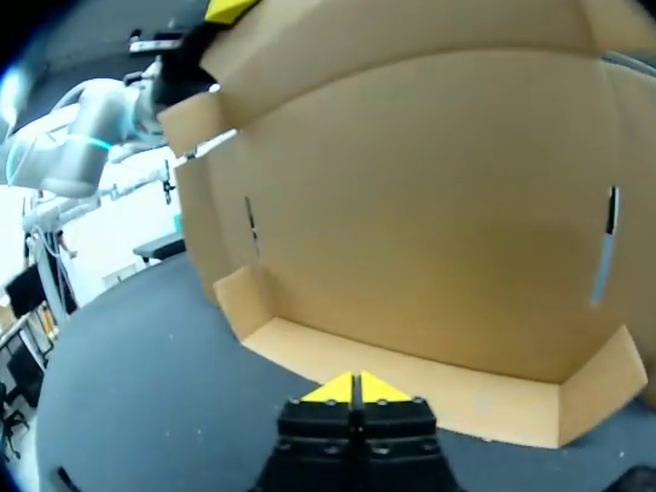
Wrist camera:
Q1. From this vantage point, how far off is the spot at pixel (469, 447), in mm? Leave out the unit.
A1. 59

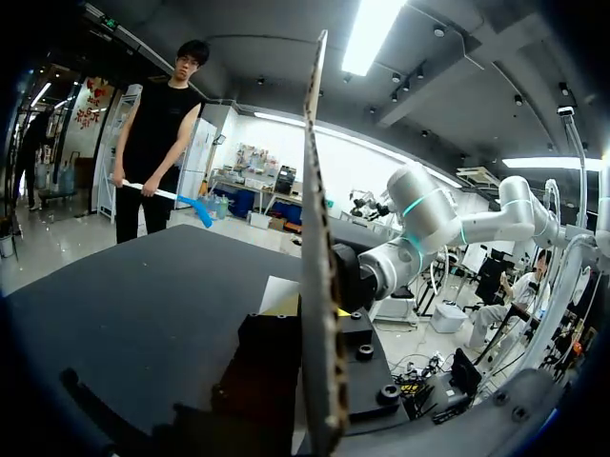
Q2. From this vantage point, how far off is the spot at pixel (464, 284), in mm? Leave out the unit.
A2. 3842

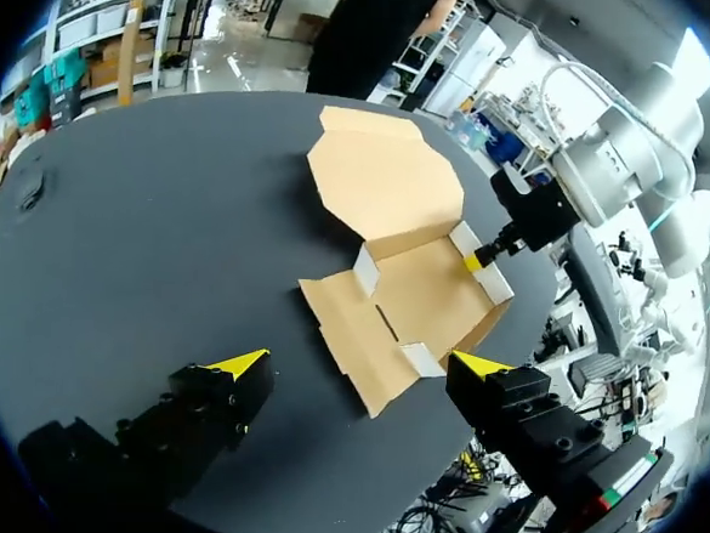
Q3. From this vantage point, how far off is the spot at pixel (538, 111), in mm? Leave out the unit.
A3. 3037

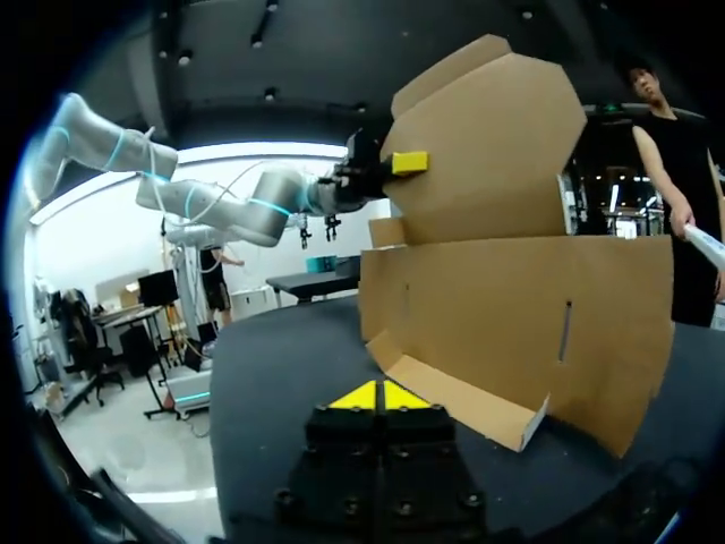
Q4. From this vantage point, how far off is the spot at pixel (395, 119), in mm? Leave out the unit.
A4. 261

